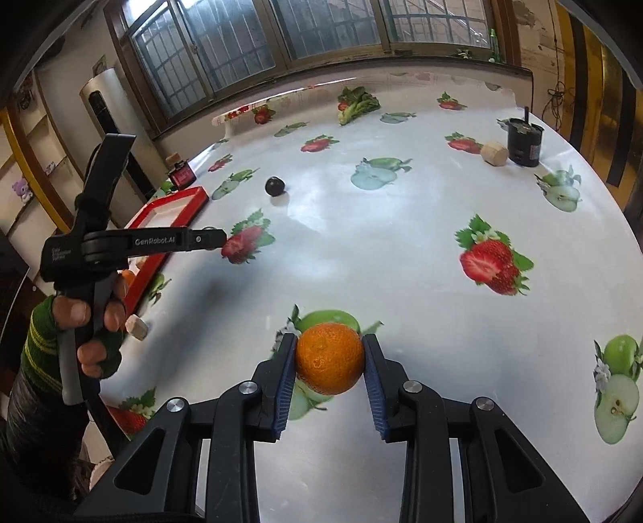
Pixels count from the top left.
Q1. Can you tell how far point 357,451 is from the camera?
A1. 0.127 meters

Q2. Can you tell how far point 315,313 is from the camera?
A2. 0.200 meters

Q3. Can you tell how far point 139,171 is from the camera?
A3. 1.435 meters

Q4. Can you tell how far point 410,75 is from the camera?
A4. 0.450 meters

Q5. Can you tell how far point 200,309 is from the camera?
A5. 0.235 meters

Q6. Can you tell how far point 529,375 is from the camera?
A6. 0.120 meters

